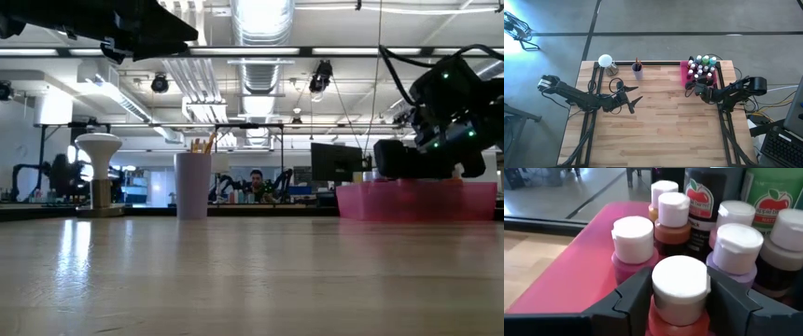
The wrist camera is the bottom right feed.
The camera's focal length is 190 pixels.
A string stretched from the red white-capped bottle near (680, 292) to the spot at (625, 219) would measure 2.6 in.
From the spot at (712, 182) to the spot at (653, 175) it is 98.2 in.
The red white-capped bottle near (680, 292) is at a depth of 3.2 in.
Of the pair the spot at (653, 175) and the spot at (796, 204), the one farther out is the spot at (653, 175).
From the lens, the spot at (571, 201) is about 99.2 in away.
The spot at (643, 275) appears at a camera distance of 3.6 in.
